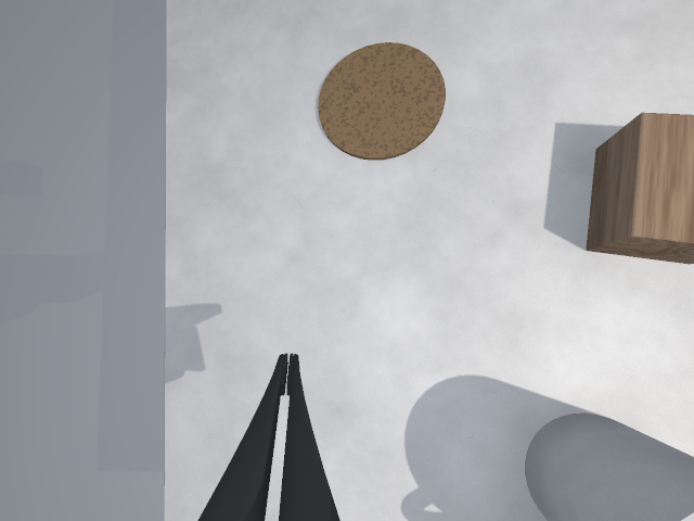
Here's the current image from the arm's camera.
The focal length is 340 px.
From the camera's viewpoint, the farther of pixel [558, 365] and the coaster at pixel [382, 101] is the coaster at pixel [382, 101].
From the camera's viewpoint, the farther of the block at pixel [681, 188] and pixel [86, 71] is pixel [86, 71].
From the camera's viewpoint, the farther of pixel [114, 444] and pixel [252, 254] is pixel [114, 444].
From the camera's viewpoint, the farther of pixel [15, 96] and pixel [405, 55] is pixel [15, 96].
Pixel [268, 309] sits 271 millimeters from the camera.
